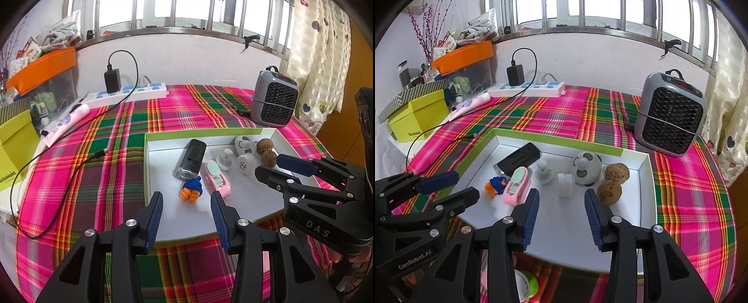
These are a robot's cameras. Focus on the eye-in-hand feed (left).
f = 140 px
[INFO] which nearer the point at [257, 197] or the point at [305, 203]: The point at [305, 203].
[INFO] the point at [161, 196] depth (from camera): 11.5 centimetres.
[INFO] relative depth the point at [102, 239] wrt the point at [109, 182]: -11.2 centimetres.
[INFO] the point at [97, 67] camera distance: 37.6 centimetres.
